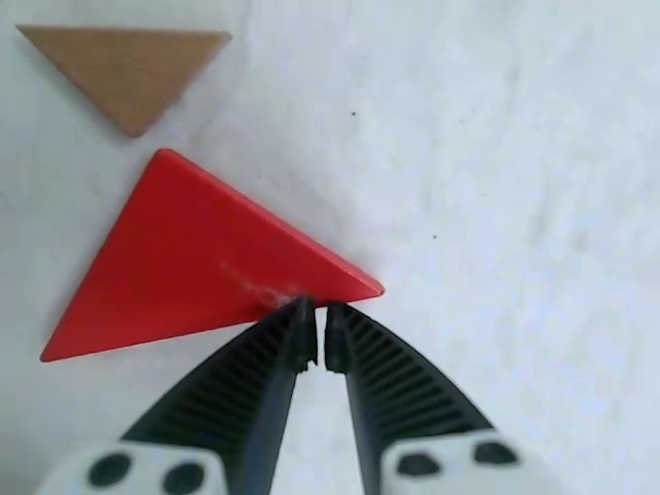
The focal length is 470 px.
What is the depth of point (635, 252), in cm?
14.1
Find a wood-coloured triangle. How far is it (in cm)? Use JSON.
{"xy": [130, 67], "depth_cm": 12.3}
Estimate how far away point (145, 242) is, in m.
0.13
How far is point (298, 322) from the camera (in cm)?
11.8
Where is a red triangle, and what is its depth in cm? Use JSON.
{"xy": [186, 268], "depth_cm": 12.7}
